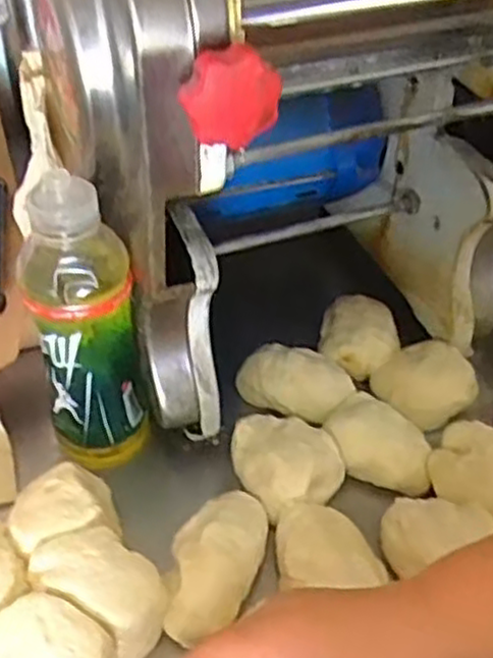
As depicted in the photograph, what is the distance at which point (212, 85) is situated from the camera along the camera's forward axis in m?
0.315

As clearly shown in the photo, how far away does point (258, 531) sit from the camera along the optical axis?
0.497 metres

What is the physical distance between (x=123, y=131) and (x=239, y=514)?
258 mm

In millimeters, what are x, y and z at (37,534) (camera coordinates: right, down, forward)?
(-130, 127, 464)

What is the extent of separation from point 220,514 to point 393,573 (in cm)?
11.8

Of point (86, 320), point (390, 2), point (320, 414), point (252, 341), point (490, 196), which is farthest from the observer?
point (252, 341)

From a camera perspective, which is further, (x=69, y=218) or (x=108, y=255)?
(x=108, y=255)

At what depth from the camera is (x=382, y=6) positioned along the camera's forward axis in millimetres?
409

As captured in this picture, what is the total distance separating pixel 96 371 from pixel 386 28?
10.99 inches

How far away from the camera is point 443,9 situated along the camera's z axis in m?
0.425

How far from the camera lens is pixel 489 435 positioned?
21.49 inches

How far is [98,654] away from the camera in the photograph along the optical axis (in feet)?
1.349

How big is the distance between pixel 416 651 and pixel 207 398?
25.4 cm

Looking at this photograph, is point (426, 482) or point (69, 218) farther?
point (426, 482)

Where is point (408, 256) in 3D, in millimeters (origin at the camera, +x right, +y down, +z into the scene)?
(138, -62, 638)

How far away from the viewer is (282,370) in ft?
1.903

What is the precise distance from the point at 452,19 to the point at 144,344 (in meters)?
0.280

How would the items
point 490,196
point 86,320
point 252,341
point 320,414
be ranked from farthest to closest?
point 252,341, point 320,414, point 490,196, point 86,320

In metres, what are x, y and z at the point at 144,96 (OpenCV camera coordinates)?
(-0.048, -0.108, 0.344)

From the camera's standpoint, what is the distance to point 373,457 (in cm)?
53.2

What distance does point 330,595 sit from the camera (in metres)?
0.348

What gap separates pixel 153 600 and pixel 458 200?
34.3 cm

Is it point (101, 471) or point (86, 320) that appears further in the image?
point (101, 471)
